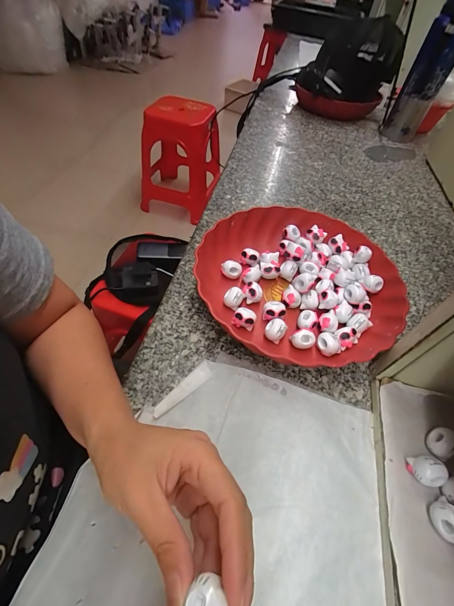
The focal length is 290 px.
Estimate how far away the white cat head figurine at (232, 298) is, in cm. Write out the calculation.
Edges: (240, 288), (227, 307)
Real size ≈ 2.8 cm
Size in pixels = √((240 - 227)² + (307 - 288)²) = 23 px
Depth = focal length × real size / size in pixels = 290 × 2.8 / 23 = 35.3 cm
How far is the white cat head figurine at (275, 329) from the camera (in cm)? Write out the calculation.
Edges: (281, 319), (269, 340)
Real size ≈ 2.8 cm
Size in pixels = √((281 - 269)² + (340 - 319)²) = 24 px
Depth = focal length × real size / size in pixels = 290 × 2.8 / 24 = 33.8 cm
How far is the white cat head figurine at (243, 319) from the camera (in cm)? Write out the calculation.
Edges: (233, 315), (255, 322)
Real size ≈ 2.6 cm
Size in pixels = √((255 - 233)² + (322 - 315)²) = 23 px
Depth = focal length × real size / size in pixels = 290 × 2.6 / 23 = 32.8 cm
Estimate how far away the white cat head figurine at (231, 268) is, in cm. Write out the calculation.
Edges: (220, 270), (242, 270)
Real size ≈ 2.8 cm
Size in pixels = 242 - 220 = 22 px
Depth = focal length × real size / size in pixels = 290 × 2.8 / 22 = 36.9 cm
